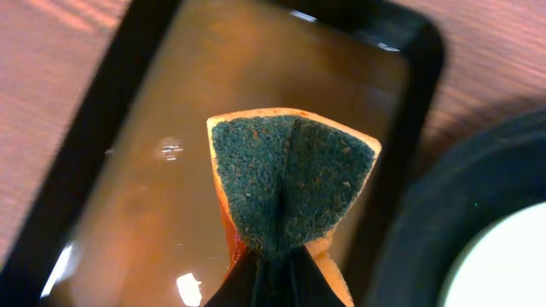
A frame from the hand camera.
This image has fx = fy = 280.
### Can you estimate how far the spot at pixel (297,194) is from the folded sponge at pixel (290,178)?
About 0.2 inches

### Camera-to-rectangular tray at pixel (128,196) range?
About 7.3 inches

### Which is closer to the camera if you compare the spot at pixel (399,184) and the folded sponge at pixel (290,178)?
The folded sponge at pixel (290,178)

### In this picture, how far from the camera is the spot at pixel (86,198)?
About 7.2 inches

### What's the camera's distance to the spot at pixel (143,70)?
About 7.5 inches

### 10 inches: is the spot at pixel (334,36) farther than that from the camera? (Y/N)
N

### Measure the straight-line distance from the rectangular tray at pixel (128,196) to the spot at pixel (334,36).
About 7.2 inches

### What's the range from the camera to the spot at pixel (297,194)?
About 3.3 inches

